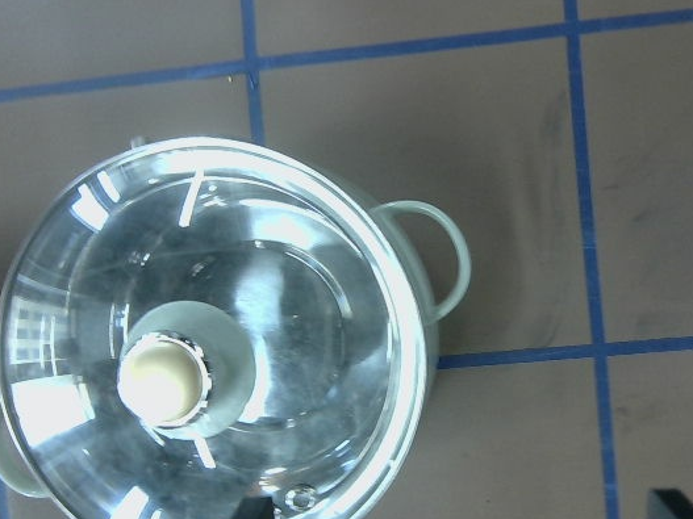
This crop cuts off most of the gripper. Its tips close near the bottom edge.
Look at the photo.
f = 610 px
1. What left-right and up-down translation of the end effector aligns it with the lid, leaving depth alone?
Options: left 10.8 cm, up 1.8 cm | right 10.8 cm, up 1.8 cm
left 10.8 cm, up 1.8 cm
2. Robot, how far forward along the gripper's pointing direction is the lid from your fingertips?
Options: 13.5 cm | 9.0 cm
13.5 cm
